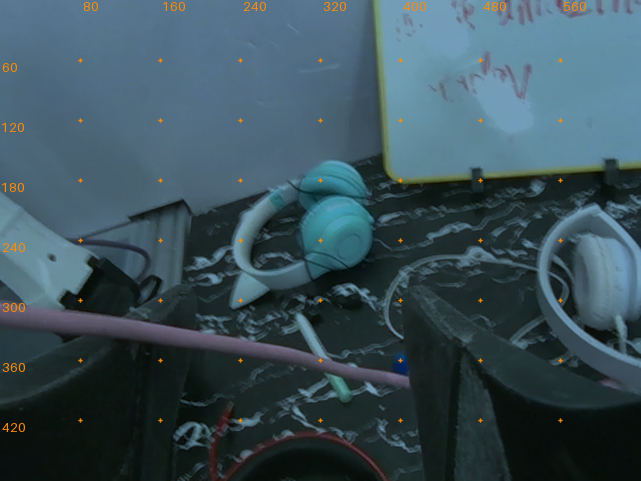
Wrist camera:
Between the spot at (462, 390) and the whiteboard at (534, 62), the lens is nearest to the spot at (462, 390).
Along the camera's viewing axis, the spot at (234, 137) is 769 millimeters out.
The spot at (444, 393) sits 72 millimeters from the camera.
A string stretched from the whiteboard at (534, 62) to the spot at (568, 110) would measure 70 millimeters.
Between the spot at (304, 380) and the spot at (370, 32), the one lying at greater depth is the spot at (370, 32).
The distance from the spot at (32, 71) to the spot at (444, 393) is 754 millimeters.
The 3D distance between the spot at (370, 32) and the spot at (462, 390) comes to 696 millimeters.
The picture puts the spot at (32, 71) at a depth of 668 millimeters.
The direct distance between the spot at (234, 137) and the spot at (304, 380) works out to 396 millimeters.
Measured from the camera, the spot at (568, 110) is 602 millimeters away.
